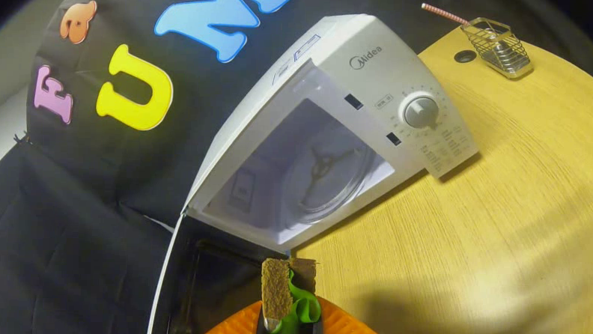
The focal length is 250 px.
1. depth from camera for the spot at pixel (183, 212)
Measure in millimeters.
About 350 mm from the camera.
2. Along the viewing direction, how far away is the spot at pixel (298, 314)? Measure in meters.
Approximately 0.099 m.
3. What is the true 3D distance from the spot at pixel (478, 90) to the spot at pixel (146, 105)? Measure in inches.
I get 35.7 in.
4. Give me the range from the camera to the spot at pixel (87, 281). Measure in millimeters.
Its depth is about 599 mm.
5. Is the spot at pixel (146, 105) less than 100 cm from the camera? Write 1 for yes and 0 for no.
1
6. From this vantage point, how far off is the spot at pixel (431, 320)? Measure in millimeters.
Looks like 190 mm.
